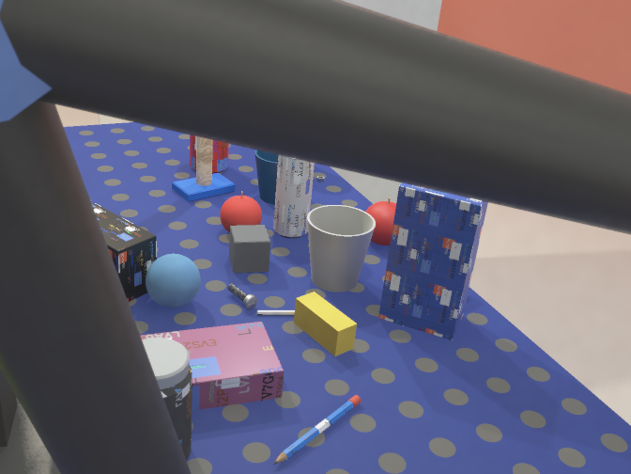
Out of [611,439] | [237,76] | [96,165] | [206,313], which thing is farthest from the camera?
[96,165]

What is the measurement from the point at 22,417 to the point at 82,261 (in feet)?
1.52

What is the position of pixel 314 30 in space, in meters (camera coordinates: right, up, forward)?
(-0.001, 0.075, 0.262)

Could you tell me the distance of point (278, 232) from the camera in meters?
1.08

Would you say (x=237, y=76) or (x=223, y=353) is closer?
(x=237, y=76)

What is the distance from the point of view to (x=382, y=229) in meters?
1.05

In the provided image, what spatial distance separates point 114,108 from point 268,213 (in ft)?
2.94

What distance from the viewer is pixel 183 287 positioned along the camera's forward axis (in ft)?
2.84

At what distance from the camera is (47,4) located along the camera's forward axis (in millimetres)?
228

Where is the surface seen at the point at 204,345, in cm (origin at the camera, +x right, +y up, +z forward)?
(-12.0, -11.7, 77.9)

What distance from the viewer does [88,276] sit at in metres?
0.31

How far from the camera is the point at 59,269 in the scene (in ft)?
0.97

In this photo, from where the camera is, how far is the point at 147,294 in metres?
0.92

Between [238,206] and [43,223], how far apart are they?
30.20 inches

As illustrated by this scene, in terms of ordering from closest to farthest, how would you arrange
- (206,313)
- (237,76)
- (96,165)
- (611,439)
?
1. (237,76)
2. (611,439)
3. (206,313)
4. (96,165)

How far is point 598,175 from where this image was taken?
1.037ft

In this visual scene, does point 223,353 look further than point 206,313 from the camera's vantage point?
No

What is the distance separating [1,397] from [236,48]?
51.0 centimetres

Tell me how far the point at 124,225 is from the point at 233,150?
494mm

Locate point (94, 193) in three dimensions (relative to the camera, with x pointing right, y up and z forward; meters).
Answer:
(-0.355, 0.070, 1.161)

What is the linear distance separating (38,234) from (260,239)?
2.272 feet

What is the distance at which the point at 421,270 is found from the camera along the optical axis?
86.7 cm
